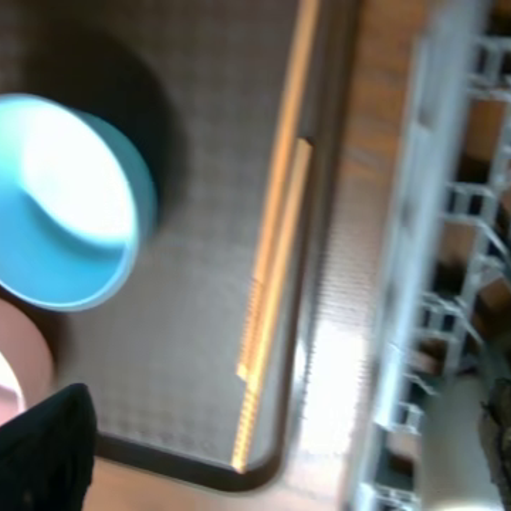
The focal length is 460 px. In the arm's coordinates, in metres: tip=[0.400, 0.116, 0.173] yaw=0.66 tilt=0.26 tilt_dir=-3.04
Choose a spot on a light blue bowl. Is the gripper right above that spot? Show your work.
Light blue bowl: pixel (50, 192)
Spot straight below the gripper: (352, 225)
Offset right in the image ≈ -0.198 m
Offset up in the image ≈ 0.012 m
Image right, in the arm's axes = (cos(yaw), sin(yaw)) = (cos(0.66), sin(0.66)) = (0.790, 0.613)
Image up, in the arm's axes = (-sin(yaw), cos(yaw)) = (-0.613, 0.790)
Move = offset right × image right + offset up × image up = -0.198 × (0.790, 0.613) + 0.012 × (-0.613, 0.790) = (-0.164, -0.112) m
Goal = tip + move = (0.400, 0.116) + (-0.164, -0.112) = (0.236, 0.004) m
Length of the move = √((-0.164)² + (-0.112)²) = 0.199 m
Lined up (within 0.02 m)? 0.199 ≥ 0.02, so no
